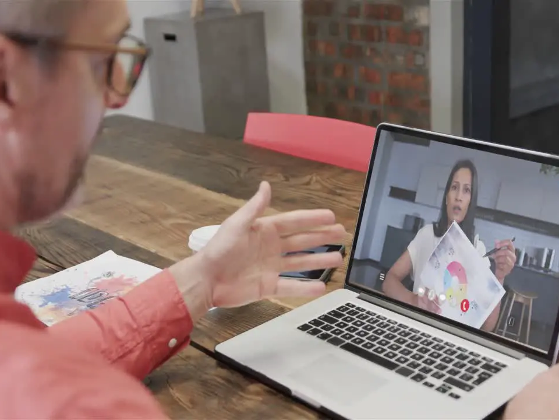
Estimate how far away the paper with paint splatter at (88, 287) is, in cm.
125.6
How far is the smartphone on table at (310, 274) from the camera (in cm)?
123.7
